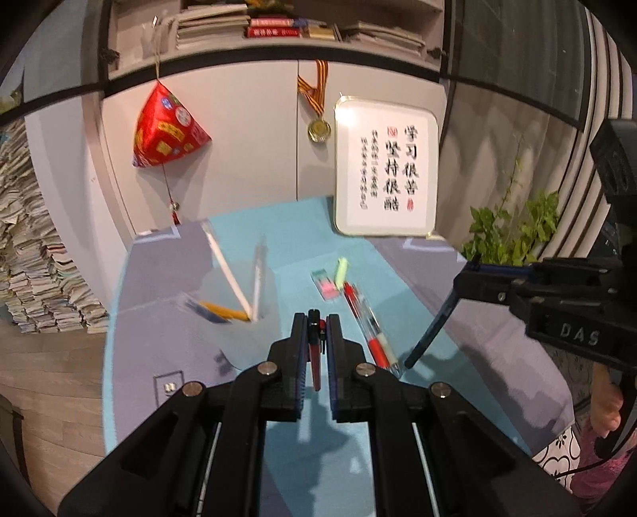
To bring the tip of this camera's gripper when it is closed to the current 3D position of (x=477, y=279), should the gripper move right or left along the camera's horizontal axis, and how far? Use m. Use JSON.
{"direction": "right", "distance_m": 0.101}

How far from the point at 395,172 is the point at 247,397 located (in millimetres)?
407

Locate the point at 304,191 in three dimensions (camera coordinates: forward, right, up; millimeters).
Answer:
(723, -46, 208)

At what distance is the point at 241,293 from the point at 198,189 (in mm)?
510

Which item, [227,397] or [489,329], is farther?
[489,329]

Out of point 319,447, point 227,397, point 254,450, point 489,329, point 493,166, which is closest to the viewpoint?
point 254,450

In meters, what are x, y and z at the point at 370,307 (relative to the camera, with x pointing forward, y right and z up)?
(0.305, 0.064, -0.061)

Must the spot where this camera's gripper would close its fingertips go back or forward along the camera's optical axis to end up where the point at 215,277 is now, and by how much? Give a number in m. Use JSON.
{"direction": "forward", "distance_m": 0.077}

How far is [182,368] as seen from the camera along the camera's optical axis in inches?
8.76

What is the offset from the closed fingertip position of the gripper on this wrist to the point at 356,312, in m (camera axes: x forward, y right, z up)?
(0.164, 0.045, -0.031)

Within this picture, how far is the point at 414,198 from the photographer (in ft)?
1.323

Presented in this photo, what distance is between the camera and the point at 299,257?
0.370m

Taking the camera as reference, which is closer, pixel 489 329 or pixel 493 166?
pixel 489 329

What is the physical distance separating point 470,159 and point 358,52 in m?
0.547

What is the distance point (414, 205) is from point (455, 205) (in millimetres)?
606

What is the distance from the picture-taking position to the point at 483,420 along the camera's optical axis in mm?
47

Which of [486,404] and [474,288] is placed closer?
[474,288]

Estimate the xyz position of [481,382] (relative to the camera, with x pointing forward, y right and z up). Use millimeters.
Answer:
(217, 193, -147)

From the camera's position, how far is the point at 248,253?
0.372 meters

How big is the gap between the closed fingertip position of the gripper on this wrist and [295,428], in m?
0.140

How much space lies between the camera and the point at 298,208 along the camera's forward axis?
477mm

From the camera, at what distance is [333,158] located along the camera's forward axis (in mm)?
682

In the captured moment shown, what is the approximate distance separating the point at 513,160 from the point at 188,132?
3.019 ft

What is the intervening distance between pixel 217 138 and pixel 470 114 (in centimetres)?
84.0

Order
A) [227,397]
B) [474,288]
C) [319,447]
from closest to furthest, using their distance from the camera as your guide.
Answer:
[227,397]
[474,288]
[319,447]

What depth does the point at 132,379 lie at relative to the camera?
0.195 metres

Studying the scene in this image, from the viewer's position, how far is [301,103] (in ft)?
1.770
